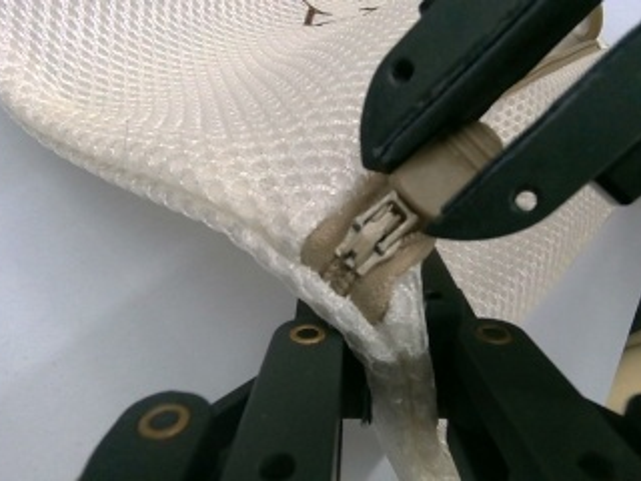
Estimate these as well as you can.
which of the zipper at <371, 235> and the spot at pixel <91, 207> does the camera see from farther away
spot at pixel <91, 207>
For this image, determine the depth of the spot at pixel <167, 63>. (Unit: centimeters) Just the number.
12.9
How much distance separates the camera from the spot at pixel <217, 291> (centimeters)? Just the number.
11.7
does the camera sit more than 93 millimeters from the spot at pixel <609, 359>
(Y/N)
Y.
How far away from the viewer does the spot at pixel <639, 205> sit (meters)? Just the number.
0.194
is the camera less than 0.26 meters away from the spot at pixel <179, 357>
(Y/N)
Y.
